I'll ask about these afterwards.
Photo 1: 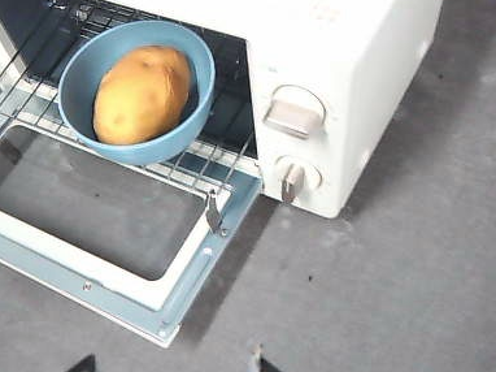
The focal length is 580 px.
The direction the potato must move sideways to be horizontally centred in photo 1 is right.
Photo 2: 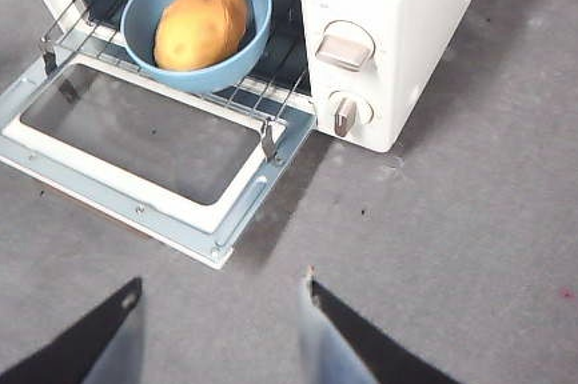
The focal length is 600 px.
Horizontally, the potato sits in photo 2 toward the left.
